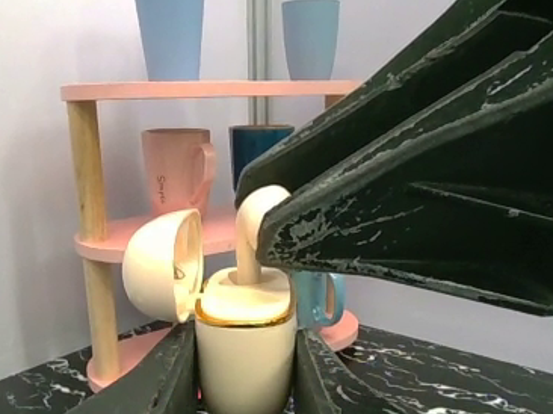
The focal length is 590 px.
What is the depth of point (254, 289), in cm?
13.3
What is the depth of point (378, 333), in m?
0.888
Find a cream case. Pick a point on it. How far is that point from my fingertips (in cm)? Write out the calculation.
Where the fingertips would meet: pixel (244, 342), depth ≈ 14.9 cm
Cream case: pixel (244, 319), depth ≈ 12.2 cm
Ahead = object depth − fingertip depth = 12.2 − 14.9 = -2.7 cm
Right of the fingertips ≈ 0.0 cm
Down from the fingertips ≈ -0.8 cm
Total distance = √(ahead² + right² + down²) = √((-2.7)² + 0.0² + (-0.8)²) = 2.8 cm
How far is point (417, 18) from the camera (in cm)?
81.7
